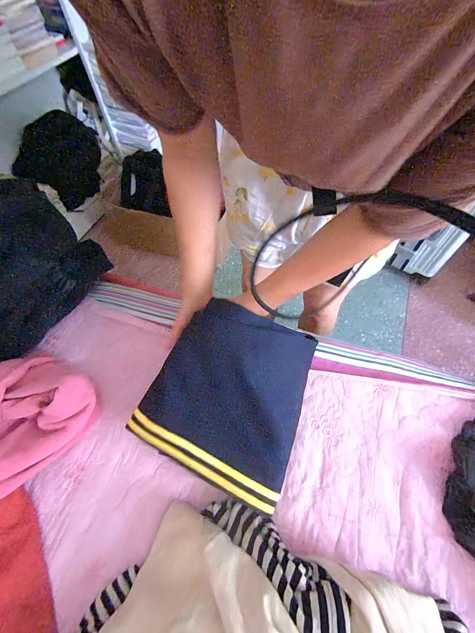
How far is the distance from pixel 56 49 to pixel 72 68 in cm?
28.6

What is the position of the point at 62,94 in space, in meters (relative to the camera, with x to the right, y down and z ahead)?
(-0.831, -1.055, 1.321)

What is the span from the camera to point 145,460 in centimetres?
48.1

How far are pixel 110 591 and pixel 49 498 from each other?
171 millimetres

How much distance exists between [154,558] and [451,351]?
1177mm

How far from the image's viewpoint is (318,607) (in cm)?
31.8

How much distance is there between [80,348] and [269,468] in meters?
0.43

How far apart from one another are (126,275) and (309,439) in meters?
1.26

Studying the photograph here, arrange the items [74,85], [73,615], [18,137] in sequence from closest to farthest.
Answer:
[73,615] → [18,137] → [74,85]

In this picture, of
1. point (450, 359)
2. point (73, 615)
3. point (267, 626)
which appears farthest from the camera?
point (450, 359)

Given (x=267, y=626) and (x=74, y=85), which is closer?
(x=267, y=626)

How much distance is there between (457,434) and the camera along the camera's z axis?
0.48 m

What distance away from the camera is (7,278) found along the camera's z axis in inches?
27.40

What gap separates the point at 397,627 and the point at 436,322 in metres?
1.06

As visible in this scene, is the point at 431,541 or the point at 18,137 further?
the point at 18,137

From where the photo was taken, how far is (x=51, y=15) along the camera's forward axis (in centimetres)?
106.4

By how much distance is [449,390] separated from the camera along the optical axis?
1.688ft

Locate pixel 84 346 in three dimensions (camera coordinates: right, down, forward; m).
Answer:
(-0.315, 0.063, 0.573)

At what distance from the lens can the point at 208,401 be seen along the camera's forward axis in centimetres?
45.8

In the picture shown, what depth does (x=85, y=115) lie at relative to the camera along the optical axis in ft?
4.55

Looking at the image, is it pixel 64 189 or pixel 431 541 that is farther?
pixel 64 189

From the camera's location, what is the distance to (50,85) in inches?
50.43

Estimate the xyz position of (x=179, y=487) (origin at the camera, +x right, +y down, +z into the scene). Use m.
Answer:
(-0.096, 0.282, 0.458)
